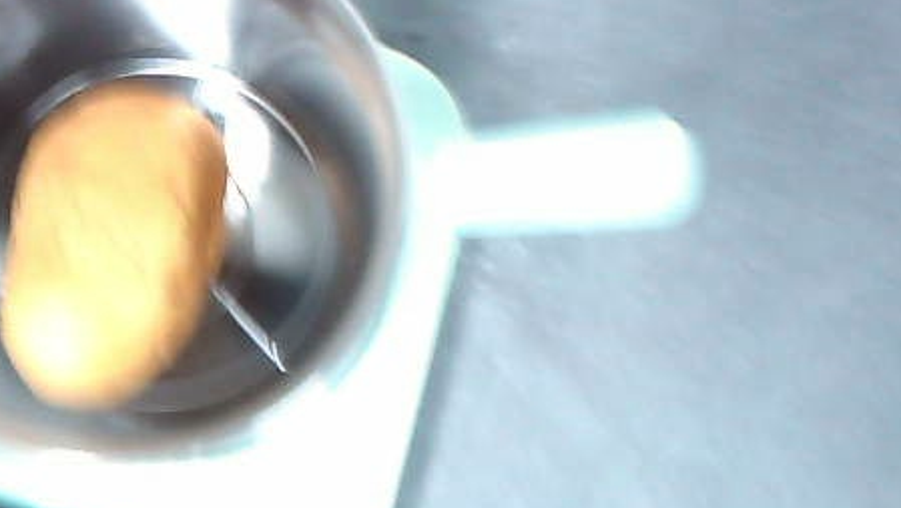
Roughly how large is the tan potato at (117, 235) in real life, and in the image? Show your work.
Physical size ≈ 9.0 cm
Opposite edges: (94, 409), (138, 82)
Size in pixels = √((138 − 94)² + (409 − 82)²) = 330 px
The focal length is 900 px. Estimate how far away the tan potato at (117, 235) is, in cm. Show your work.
Depth = focal length × physical size ÷ size in pixels = 900 × 9.0 ÷ 330 = 24.5 cm
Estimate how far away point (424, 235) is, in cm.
32.0
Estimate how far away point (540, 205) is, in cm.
27.5
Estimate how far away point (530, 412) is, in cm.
37.4
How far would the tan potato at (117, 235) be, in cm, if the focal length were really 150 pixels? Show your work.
Depth = focal length × physical size ÷ size in pixels = 150 × 9.0 ÷ 330 = 4.1 cm
